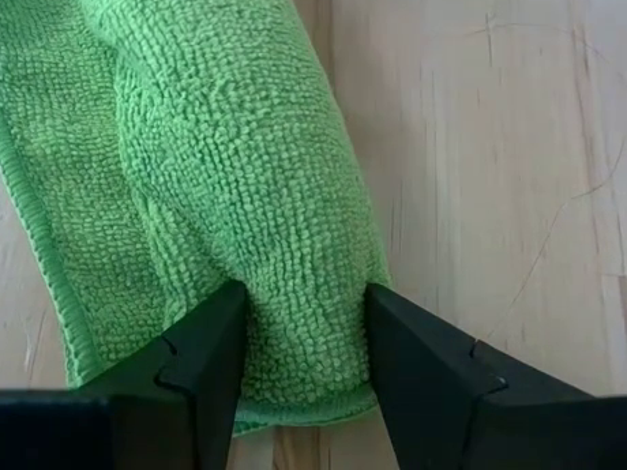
> What is the roll at (241, 184)'s position relative to the fingertips, in the tool frame?
left 1.7 cm, up 3.0 cm, forward 0.4 cm
